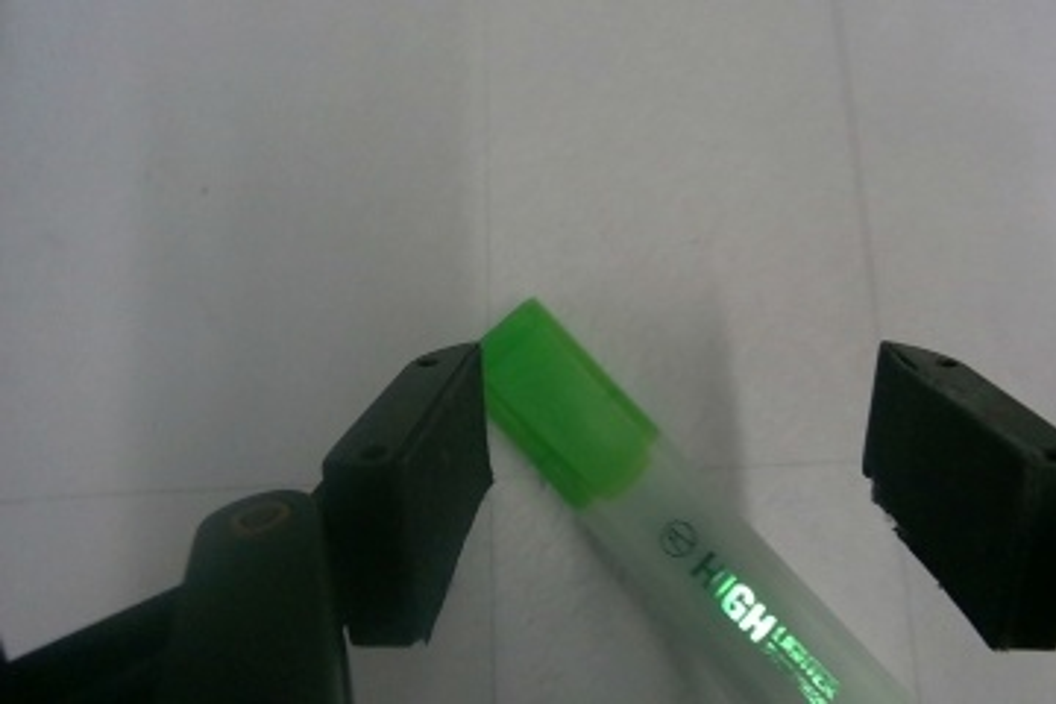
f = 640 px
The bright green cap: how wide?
24 millimeters

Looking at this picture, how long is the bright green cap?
45 millimeters

